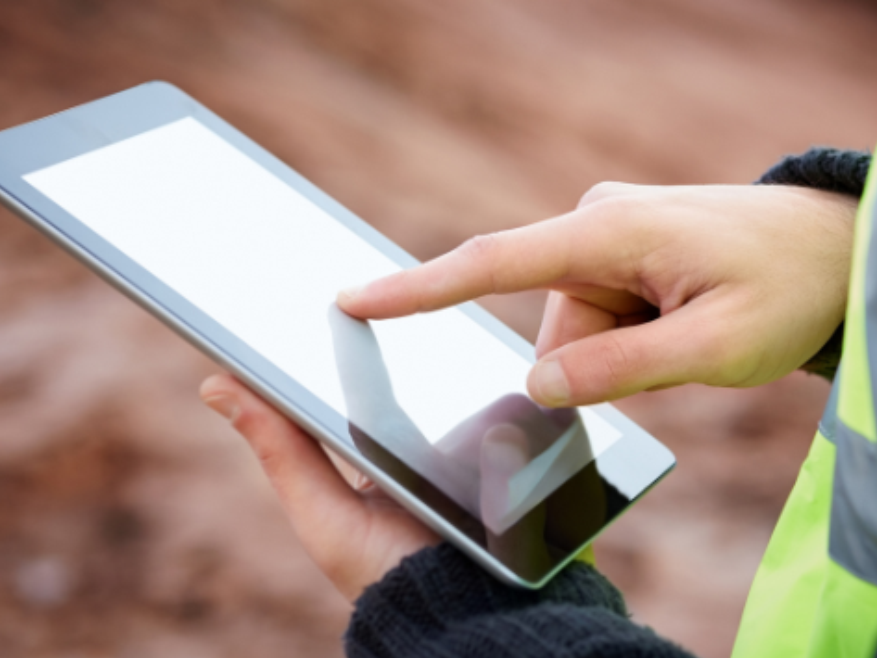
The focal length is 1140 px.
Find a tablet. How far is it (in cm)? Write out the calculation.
Location: (297, 338)
Edge pixels: (36, 121), (609, 521)
Size in pixels = sqrt((609 - 36)^2 + (521 - 121)^2) = 699 px
Real size: about 23.0 cm
Distance = focal length * real size / size in pixels = 1140 * 23.0 / 699 = 37.5 cm
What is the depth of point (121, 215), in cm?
37.4
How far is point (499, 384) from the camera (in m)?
0.395
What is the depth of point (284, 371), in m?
0.358
